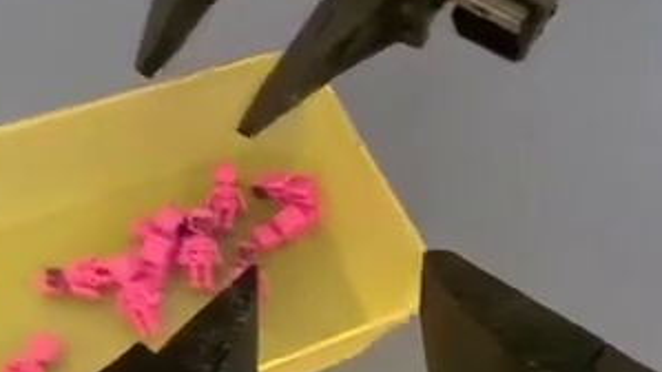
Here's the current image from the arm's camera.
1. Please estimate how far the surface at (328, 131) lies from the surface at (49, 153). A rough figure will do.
12 cm
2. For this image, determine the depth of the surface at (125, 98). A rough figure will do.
29 cm
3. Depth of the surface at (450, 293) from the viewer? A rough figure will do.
9 cm
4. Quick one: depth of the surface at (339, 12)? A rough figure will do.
24 cm
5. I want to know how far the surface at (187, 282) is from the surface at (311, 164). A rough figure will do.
8 cm
